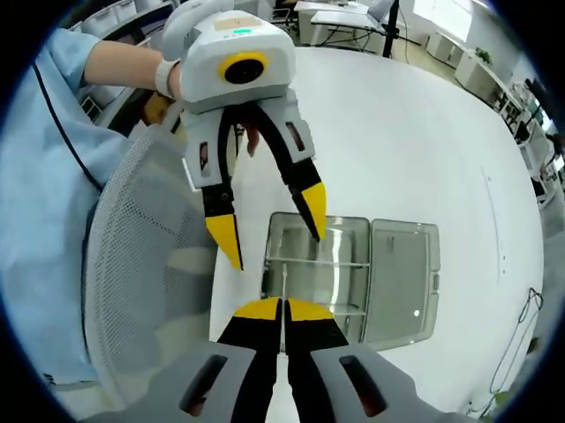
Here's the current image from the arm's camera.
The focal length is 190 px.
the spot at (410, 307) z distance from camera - 17.8cm
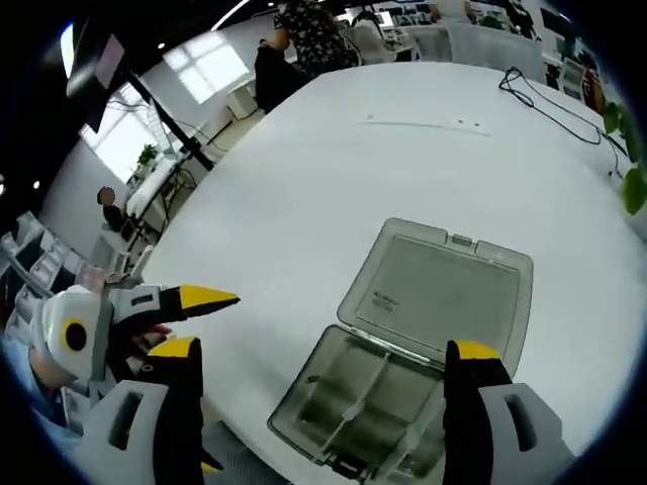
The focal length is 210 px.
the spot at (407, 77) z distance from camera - 48.7cm
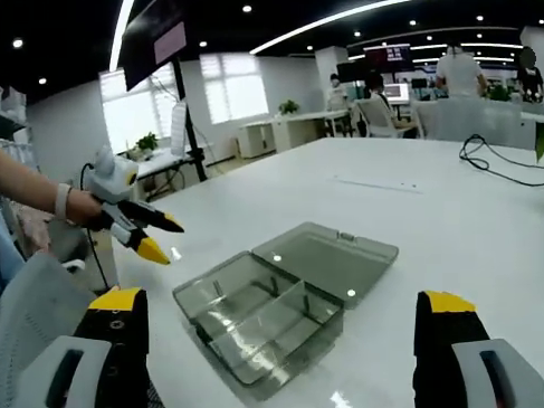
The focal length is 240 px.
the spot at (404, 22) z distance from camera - 348.3cm
